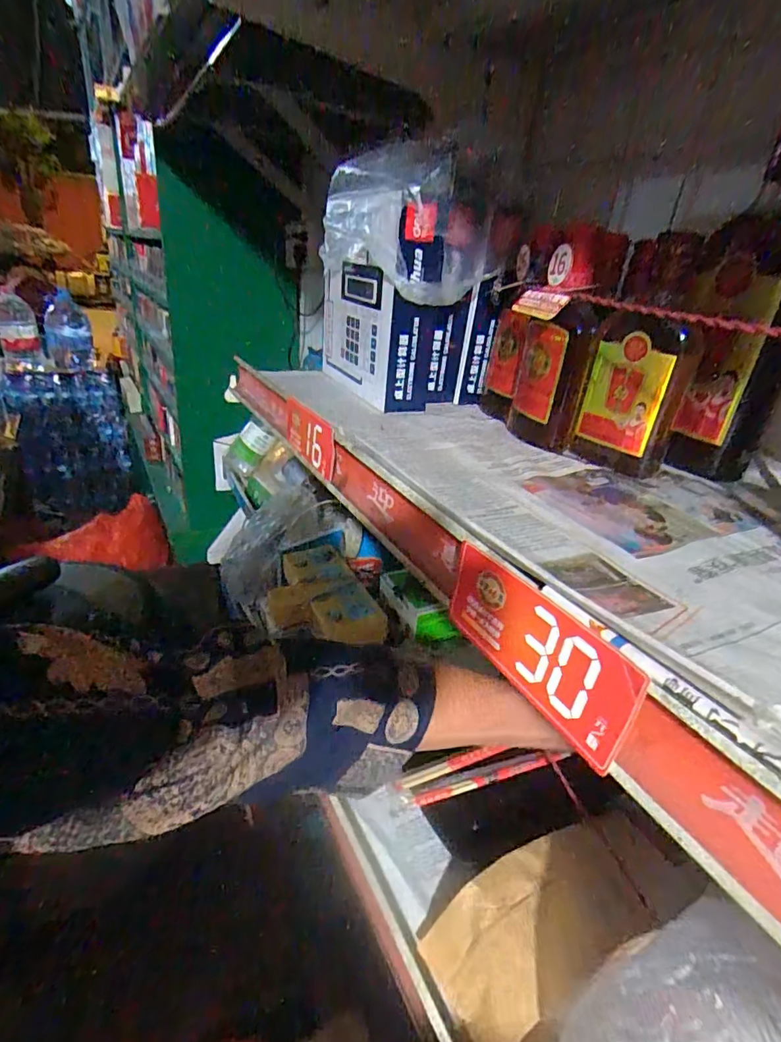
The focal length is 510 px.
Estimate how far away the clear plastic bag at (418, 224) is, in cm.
47.0
